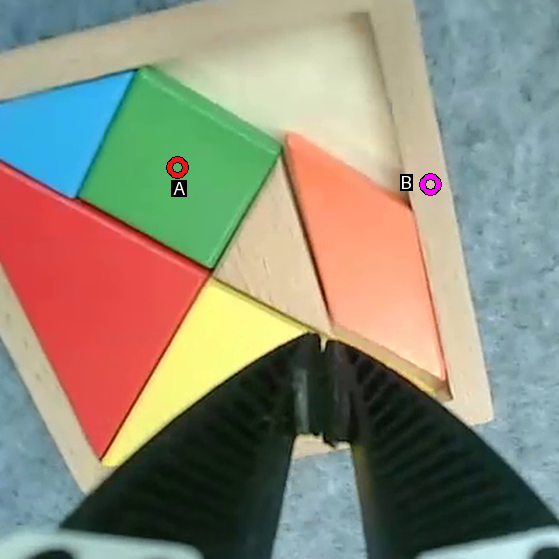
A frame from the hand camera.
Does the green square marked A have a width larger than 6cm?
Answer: nope
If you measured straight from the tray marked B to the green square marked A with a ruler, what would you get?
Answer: 5.9cm
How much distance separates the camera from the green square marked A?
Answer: 14.5cm
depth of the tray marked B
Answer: 14.9cm
